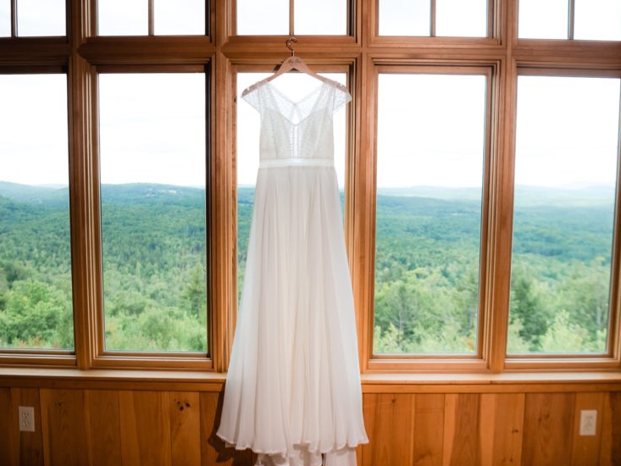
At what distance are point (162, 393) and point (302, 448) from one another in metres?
0.65

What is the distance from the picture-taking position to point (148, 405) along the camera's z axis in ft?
6.06

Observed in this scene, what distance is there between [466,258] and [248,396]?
1125 mm

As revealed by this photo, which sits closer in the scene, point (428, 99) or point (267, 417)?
point (267, 417)

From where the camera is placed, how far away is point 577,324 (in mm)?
2029

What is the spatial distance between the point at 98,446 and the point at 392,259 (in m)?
1.56

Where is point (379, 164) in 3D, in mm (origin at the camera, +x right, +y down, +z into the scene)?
(306, -304, 1905)

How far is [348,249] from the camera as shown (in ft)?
6.11

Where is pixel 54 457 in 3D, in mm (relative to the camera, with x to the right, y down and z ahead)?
(-1150, 1006, 1863)

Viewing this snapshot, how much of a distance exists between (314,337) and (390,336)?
0.48 metres

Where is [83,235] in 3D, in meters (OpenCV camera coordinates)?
(-1.01, 0.01, 1.83)

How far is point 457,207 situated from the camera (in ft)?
6.38

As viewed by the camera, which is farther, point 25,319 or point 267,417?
point 25,319

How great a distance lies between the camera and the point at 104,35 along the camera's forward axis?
1.82 meters

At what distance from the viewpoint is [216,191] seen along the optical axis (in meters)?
1.82

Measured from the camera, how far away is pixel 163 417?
1852 millimetres

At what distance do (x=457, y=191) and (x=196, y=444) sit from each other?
1615 mm

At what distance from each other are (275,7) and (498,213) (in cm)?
132

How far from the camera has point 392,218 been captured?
192 centimetres

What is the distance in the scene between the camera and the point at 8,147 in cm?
188
